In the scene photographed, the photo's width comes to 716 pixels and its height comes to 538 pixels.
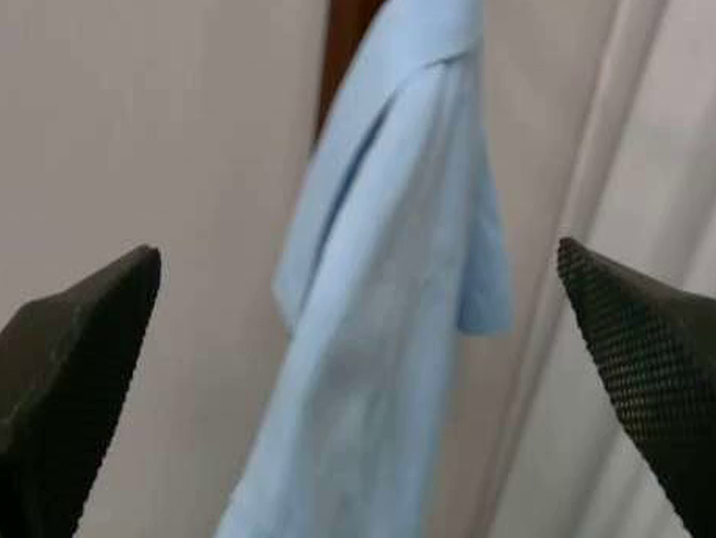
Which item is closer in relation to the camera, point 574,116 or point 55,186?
point 55,186

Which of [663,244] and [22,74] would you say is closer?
[22,74]

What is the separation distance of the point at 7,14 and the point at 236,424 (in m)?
0.375

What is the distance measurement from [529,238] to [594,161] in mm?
103

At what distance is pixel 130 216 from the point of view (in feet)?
1.437

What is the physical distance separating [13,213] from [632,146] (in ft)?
2.089

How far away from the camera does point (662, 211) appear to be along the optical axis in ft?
1.904

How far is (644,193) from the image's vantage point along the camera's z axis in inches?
23.44

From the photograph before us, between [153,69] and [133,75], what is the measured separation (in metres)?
0.017

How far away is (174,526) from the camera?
583 millimetres

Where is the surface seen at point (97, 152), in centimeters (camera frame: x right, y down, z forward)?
(-21.8, -7.3, 40.7)

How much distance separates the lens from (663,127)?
1.889 feet

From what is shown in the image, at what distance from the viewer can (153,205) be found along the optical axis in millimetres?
445

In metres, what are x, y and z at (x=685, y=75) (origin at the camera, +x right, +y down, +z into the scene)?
(0.341, -0.151, 0.556)

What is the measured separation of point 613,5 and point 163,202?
1.749 ft

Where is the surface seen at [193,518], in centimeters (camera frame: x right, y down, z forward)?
(-19.9, 22.4, 59.3)

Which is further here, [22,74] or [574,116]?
[574,116]

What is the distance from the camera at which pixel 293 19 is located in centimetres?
45.0

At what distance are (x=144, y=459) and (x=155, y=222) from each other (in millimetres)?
207

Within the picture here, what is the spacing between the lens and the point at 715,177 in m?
0.537

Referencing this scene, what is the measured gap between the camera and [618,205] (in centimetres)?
62.2
